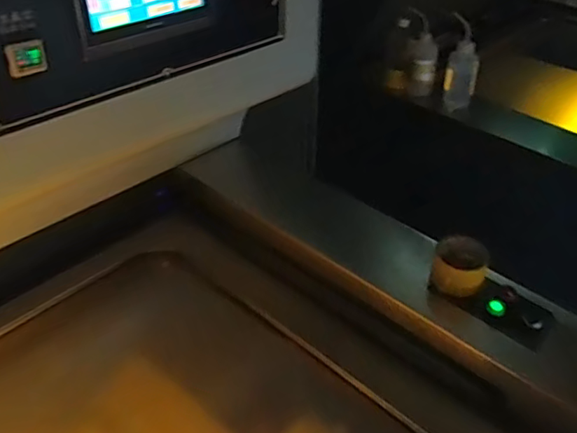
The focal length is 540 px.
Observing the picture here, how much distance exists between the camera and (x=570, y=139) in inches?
48.53

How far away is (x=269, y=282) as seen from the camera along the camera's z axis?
40.86 inches

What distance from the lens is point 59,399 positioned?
3.233ft

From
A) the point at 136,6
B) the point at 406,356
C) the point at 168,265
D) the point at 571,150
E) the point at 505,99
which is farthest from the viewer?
the point at 505,99

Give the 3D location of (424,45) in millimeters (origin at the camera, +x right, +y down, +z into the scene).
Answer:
(345, -432, 1311)

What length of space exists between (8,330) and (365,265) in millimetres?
862

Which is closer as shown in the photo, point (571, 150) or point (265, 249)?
point (265, 249)

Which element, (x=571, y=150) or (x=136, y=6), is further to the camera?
(x=571, y=150)

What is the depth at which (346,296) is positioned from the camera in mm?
926

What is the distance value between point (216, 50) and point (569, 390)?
0.672 meters

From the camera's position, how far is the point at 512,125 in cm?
141.0

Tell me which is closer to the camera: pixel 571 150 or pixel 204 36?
pixel 204 36

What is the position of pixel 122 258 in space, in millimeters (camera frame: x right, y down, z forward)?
(-298, 71, 1071)

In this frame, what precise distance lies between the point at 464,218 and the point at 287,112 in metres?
0.693

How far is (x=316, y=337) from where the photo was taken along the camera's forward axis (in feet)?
3.274

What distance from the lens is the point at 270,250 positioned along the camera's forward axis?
3.402ft

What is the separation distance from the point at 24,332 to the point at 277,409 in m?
0.441

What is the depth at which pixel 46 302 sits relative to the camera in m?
1.024

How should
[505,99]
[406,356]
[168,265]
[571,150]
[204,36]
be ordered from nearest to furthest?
[204,36], [406,356], [168,265], [571,150], [505,99]

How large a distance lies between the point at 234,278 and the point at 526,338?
52.7cm

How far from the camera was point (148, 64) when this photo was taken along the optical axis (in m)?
0.707

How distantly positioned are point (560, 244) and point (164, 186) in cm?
102.8

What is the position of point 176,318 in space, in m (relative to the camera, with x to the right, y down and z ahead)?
(-0.198, 0.181, 1.068)
